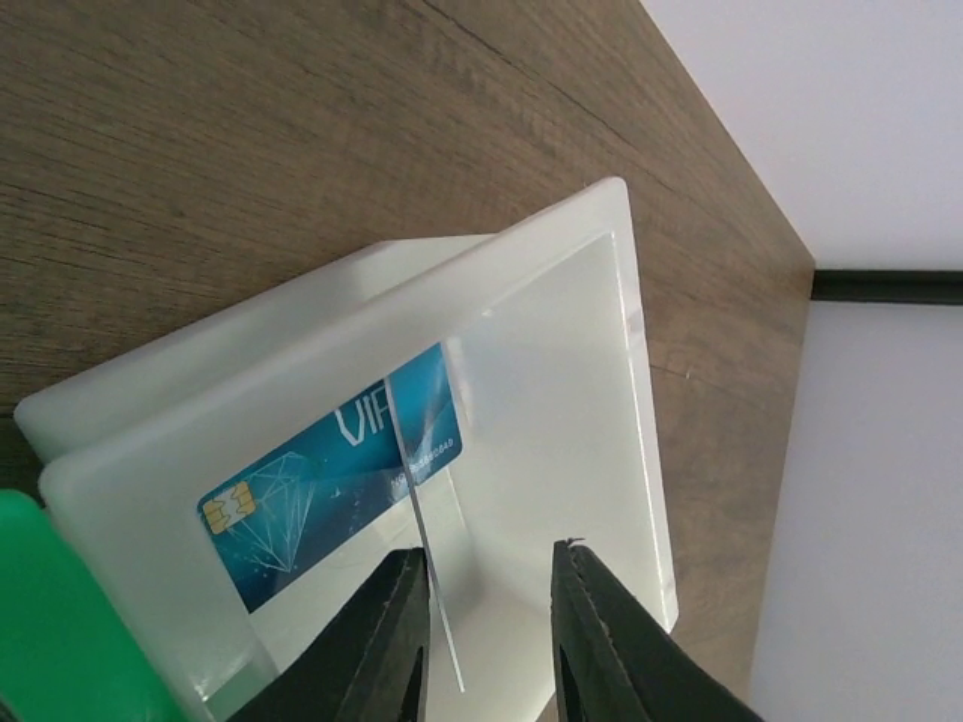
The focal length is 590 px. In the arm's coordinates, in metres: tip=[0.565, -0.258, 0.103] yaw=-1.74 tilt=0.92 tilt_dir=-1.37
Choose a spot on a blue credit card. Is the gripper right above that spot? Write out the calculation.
Blue credit card: at (324, 488)
Spot straight below the gripper: (263, 490)
Gap right in the image: about 0.017 m
Gap up in the image: about -0.005 m
Image right, in the arm's axes = (cos(yaw), sin(yaw)) = (cos(-1.74), sin(-1.74)) = (-0.168, -0.986)
Image up, in the arm's axes = (-sin(yaw), cos(yaw)) = (0.986, -0.168)
Move = gap right * image right + gap up * image up = 0.017 * (-0.168, -0.986) + (-0.005) * (0.986, -0.168) = (-0.008, -0.016) m
Goal = tip + move = (0.565, -0.258) + (-0.008, -0.016) = (0.557, -0.274) m
Distance to move = sqrt((-0.008)^2 + (-0.016)^2) = 0.018 m
Lined up (within 0.02 m)? 0.018 < 0.02, so yes
